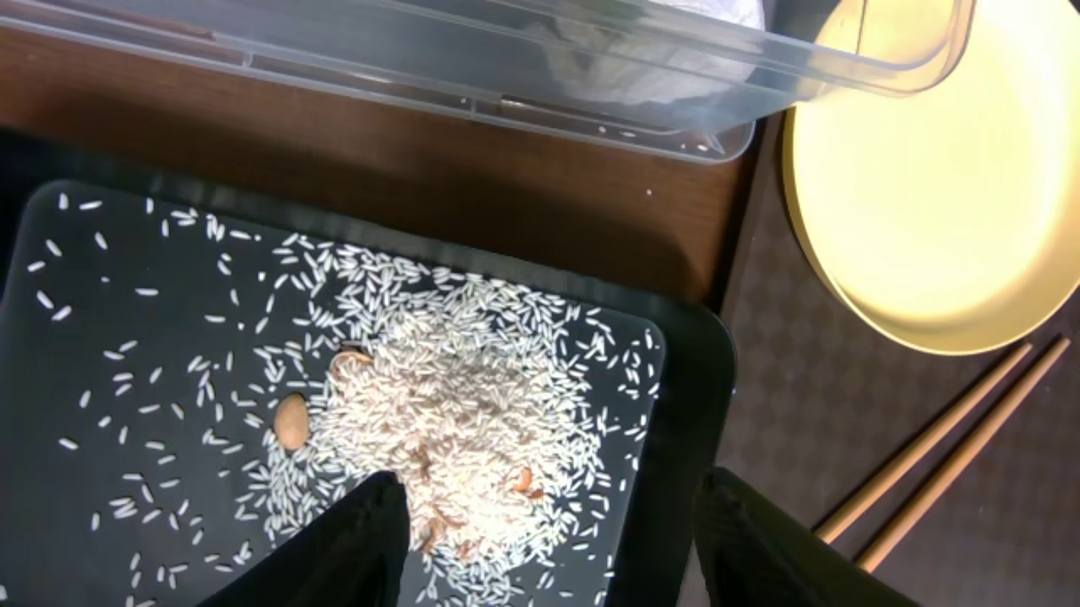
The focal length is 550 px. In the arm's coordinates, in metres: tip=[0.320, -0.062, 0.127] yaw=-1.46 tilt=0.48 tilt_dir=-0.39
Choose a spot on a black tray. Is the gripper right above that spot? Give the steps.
Black tray: pixel (36, 162)
Going straight down, the gripper lands at: (463, 376)
Gap right in the picture ≈ -0.139 m
Gap up in the picture ≈ 0.075 m
Picture right, in the arm's axes = (cos(yaw), sin(yaw)) = (cos(-1.46), sin(-1.46)) = (0.111, -0.994)
Picture up, in the arm's axes = (-sin(yaw), cos(yaw)) = (0.994, 0.111)
Move = gap right × picture right + gap up × picture up = -0.139 × (0.111, -0.994) + 0.075 × (0.994, 0.111) = (0.059, 0.146) m
Goal = tip + move = (0.320, -0.062) + (0.059, 0.146) = (0.379, 0.084) m
Length of the move = √(0.059² + 0.146²) = 0.157 m
Lined up (within 0.02 m)? 0.157 ≥ 0.02, so no
